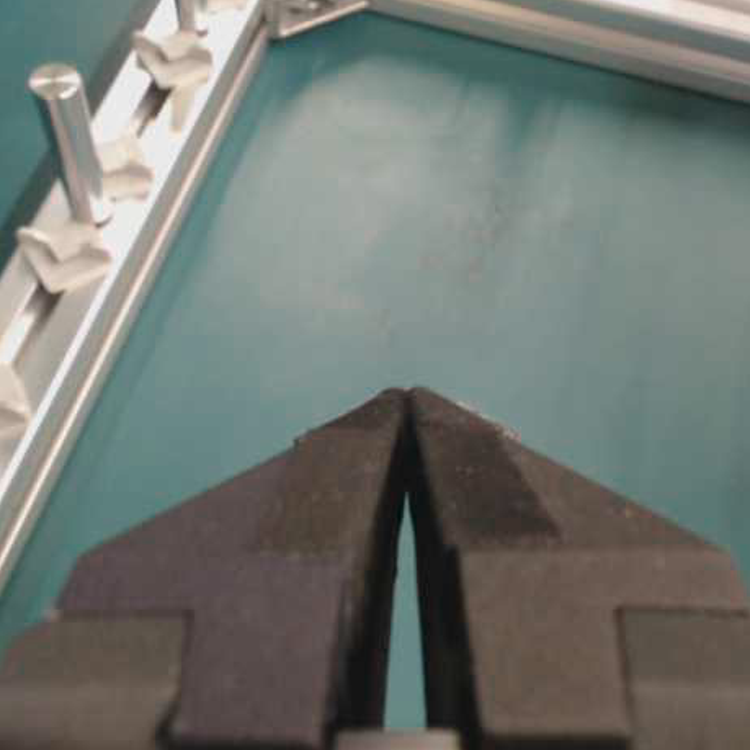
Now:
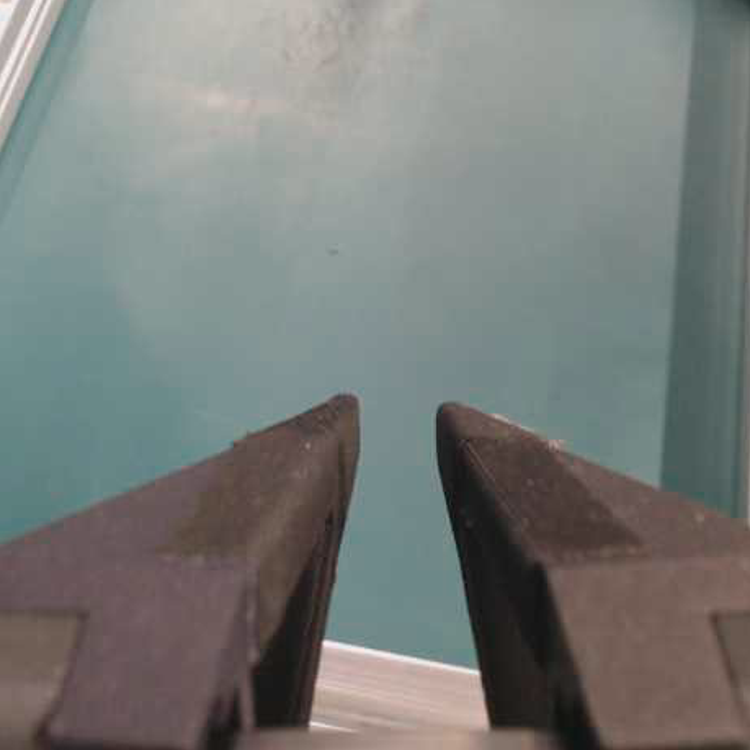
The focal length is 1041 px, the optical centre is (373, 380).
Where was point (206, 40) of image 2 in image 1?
[343, 238]
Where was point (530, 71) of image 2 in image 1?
[687, 292]
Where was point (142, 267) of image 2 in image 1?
hidden
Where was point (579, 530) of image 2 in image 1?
on the gripper
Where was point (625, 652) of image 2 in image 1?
on the gripper
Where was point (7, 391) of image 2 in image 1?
hidden
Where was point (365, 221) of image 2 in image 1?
hidden
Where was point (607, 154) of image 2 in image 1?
out of view
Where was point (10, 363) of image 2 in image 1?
hidden
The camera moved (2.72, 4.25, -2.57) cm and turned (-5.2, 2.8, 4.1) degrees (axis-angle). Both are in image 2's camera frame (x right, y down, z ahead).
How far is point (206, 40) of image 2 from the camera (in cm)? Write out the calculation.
In image 1: (343, 238)
Lens distortion: small
Corrected for the turn = (343, 238) rotated by (5.2, -2.8, -4.1) degrees = (277, 144)
Disparity in y = 144 - 40 = 104 px
Pixels from centre = 144 - 380 = -236 px
Depth = (focal length * move down - pixels from centre * move ahead) / disparity = (1041 * 4.25 - (-236) * (-2.57)) / 104 = (4424.25 - 606.52) / 104 = 3817.73 / 104 = 36.7 cm
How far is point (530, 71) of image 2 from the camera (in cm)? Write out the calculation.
In image 1: (687, 292)
Lens distortion: small
Corrected for the turn = (687, 292) rotated by (5.2, -2.8, -4.1) degrees = (625, 177)
Disparity in y = 177 - 71 = 106 px
Pixels from centre = 177 - 380 = -203 px
Depth = (focal length * move down - pixels from centre * move ahead) / disparity = (1041 * 4.25 - (-203) * (-2.57)) / 106 = (4424.25 - 521.71) / 106 = 3902.54 / 106 = 36.8 cm
